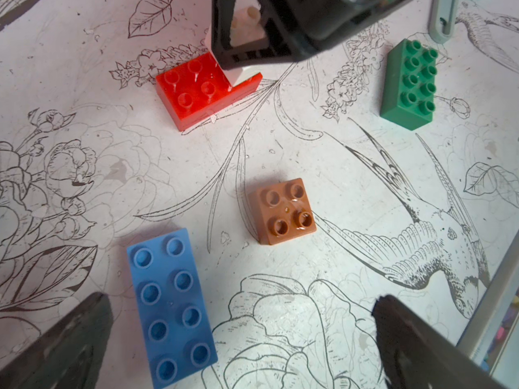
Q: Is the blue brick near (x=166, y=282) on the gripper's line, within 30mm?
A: no
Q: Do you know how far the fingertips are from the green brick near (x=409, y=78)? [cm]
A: 21.0
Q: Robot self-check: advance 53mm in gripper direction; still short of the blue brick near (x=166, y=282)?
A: no
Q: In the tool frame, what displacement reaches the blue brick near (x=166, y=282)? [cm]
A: 4.1 left, 3.2 down, 3.7 forward
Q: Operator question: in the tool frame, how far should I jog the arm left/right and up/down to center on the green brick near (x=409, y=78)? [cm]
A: 13.2 right, 4.2 up
